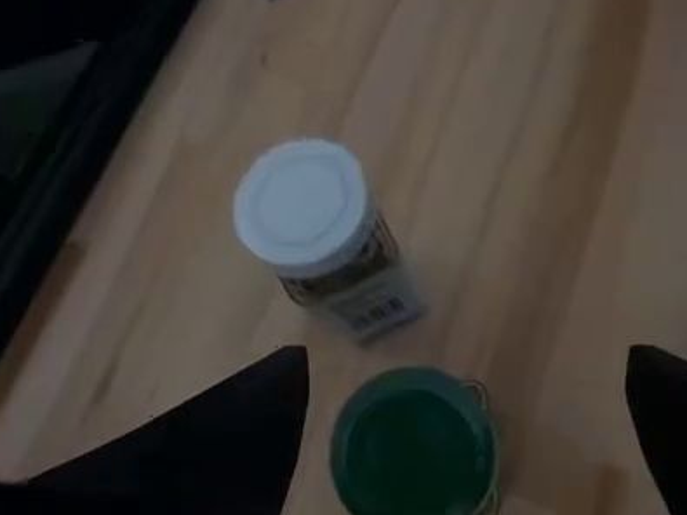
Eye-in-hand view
- the green-lidded jar left or right of hand: left
- the green-lidded jar vertical displacement from fingertip boresight, wrist camera: down 3.7 centimetres
- end effector to the green-lidded jar axial: 2.5 centimetres
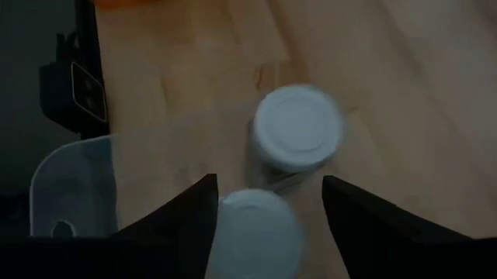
- the white-lidded jar left or right of hand: right
- the white-lidded jar vertical displacement from fingertip boresight, wrist camera: up 1.7 centimetres
- end effector to the white-lidded jar axial: 2.5 centimetres
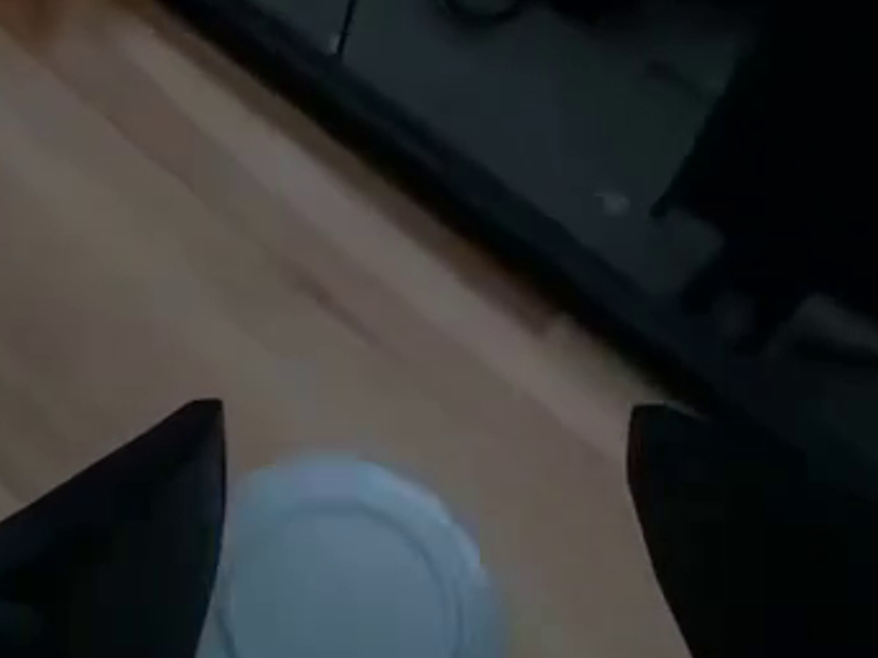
- the lid at <345, 598> left or right of hand: left
- the lid at <345, 598> vertical displacement from fingertip boresight, wrist camera: down 2.1 centimetres
